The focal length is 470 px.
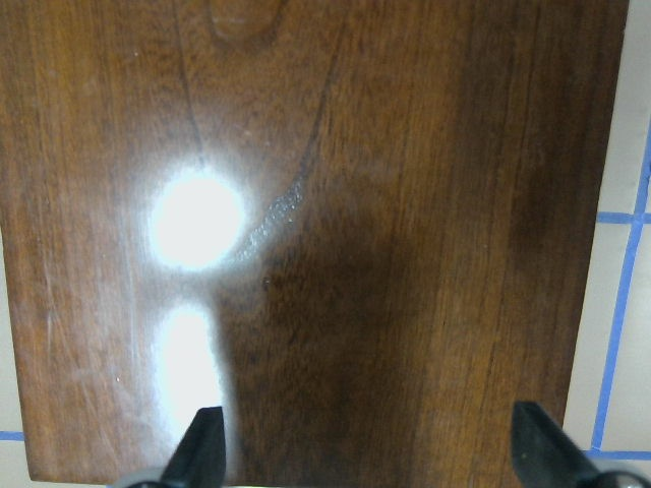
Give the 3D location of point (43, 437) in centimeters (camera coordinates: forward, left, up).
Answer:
(22.4, 13.6, -9.2)

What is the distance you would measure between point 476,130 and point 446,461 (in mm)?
156

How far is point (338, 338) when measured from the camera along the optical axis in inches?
8.46

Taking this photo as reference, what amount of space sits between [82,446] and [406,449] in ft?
0.510

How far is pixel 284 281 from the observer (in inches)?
8.22

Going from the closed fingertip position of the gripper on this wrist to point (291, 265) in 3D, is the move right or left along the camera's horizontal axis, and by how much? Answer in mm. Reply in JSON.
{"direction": "left", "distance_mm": 29}

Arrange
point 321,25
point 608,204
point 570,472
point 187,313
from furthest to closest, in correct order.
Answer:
point 608,204, point 187,313, point 321,25, point 570,472

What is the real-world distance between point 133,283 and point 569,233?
192 mm

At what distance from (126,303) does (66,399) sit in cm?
5.7

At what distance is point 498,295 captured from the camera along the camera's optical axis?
8.30 inches

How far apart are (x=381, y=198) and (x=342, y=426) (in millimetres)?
110

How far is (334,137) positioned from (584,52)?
106mm

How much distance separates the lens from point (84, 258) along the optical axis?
0.206 meters

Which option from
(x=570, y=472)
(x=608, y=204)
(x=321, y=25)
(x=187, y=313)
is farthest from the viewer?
(x=608, y=204)

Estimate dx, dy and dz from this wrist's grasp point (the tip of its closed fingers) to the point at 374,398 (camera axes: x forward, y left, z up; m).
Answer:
(0.061, -0.009, -0.014)

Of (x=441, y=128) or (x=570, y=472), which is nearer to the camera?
(x=570, y=472)

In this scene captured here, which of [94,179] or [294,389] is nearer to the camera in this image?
[94,179]

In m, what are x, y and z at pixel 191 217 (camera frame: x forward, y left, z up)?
(0.202, 0.059, 0.012)

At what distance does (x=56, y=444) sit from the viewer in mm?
225

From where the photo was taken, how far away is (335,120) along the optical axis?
194 mm

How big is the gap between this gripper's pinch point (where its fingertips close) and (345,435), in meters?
0.074

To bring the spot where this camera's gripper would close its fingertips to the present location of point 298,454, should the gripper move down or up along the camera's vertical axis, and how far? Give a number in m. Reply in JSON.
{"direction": "down", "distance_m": 0.044}

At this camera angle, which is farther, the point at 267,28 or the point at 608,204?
the point at 608,204

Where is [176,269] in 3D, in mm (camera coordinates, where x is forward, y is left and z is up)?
(207, 67, -11)

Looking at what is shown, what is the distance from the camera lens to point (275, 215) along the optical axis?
7.98 inches

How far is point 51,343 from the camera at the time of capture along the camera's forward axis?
0.702 feet

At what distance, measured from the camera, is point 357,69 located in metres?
0.190
